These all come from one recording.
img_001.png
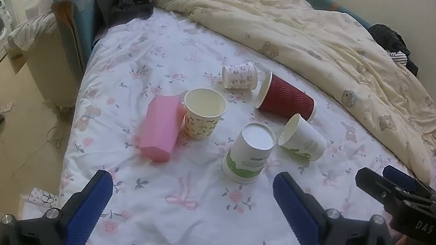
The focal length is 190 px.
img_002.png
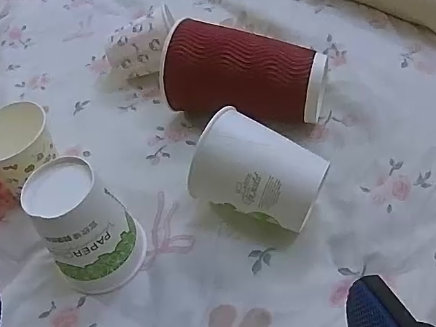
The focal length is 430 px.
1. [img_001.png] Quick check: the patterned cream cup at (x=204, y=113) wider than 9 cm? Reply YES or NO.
NO
